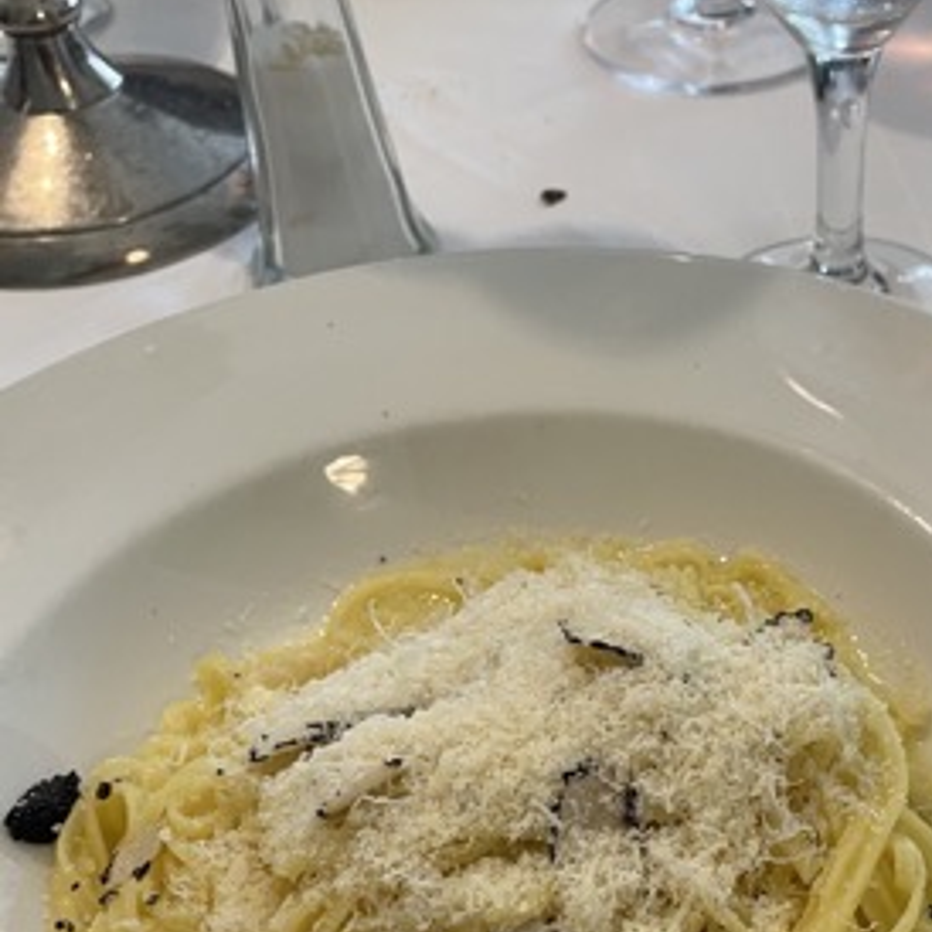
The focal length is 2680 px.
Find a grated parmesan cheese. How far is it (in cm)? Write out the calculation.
Pixel: (501, 767)
Opposite edges: (222, 841), (862, 733)
Size in pixels = √((862 − 222)² + (841 − 733)²) = 649 px
Actual size ≈ 12.7 cm
Depth = focal length × actual size ÷ size in pixels = 2680 × 12.7 ÷ 649 = 52.4 cm
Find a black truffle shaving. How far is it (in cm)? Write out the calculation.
Pixel: (314, 736)
Opposite edges: (250, 753), (413, 709)
Size in pixels = √((413 − 250)² + (753 − 709)²) = 169 px
Actual size ≈ 3.3 cm
Depth = focal length × actual size ÷ size in pixels = 2680 × 3.3 ÷ 169 = 52.3 cm
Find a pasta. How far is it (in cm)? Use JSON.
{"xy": [505, 903], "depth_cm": 50.5}
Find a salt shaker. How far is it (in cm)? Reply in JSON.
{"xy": [301, 66], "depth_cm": 66.5}
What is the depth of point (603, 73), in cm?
77.0
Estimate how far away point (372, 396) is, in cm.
60.0
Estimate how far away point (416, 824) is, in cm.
51.0
